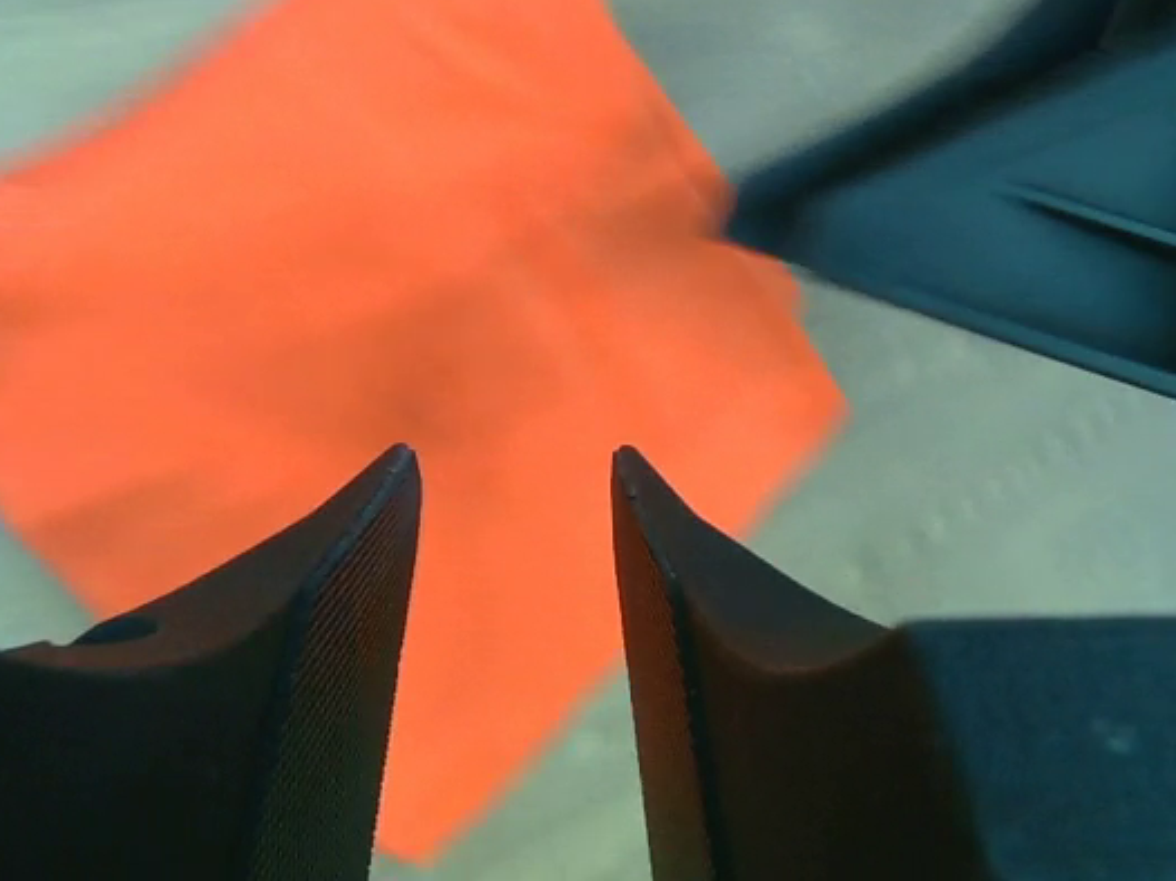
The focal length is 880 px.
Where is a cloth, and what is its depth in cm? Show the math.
Location: (414, 211)
Edges: (59, 573), (717, 171)
Span in the image = sqrt((717 - 59)**2 + (573 - 171)**2) = 771 px
Real span ~ 23.6 cm
Distance from the camera = focal length * real span / span in the image = 880 * 23.6 / 771 = 26.9 cm
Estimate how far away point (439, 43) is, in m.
0.260
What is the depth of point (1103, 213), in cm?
14.7
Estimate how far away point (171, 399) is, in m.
0.228
